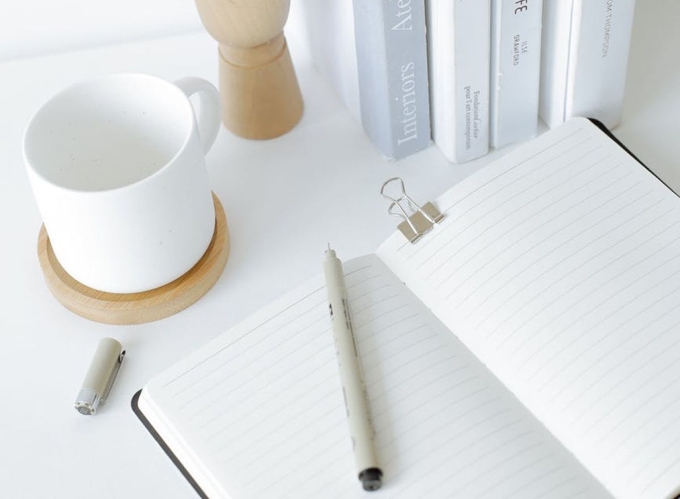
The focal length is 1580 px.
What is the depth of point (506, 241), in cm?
77.2
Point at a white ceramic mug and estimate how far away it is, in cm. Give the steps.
Position in the image: (125, 177)
Edges: (121, 292), (127, 73)
Size in the image = √((127 − 121)² + (292 − 73)²) = 219 px
True size ≈ 11.0 cm
Distance = focal length × true size / size in the image = 1580 × 11.0 / 219 = 79.4 cm
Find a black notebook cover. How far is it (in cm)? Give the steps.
Position in the image: (181, 465)
Edges: (160, 445), (625, 147)
Size in the image = √((625 − 160)² + (445 − 147)²) = 552 px
True size ≈ 26.3 cm
Distance = focal length × true size / size in the image = 1580 × 26.3 / 552 = 75.3 cm
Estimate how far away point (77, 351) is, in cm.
80.9
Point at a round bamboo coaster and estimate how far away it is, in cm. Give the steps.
Position in the image: (144, 299)
Edges: (55, 297), (221, 270)
Size in the image = √((221 − 55)² + (297 − 270)²) = 168 px
True size ≈ 8.7 cm
Distance = focal length × true size / size in the image = 1580 × 8.7 / 168 = 81.8 cm
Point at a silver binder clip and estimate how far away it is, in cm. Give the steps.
Position in the image: (413, 213)
Edges: (383, 183), (428, 230)
Size in the image = √((428 − 383)² + (230 − 183)²) = 65 px
True size ≈ 3.2 cm
Distance = focal length × true size / size in the image = 1580 × 3.2 / 65 = 77.8 cm
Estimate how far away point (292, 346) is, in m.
0.76
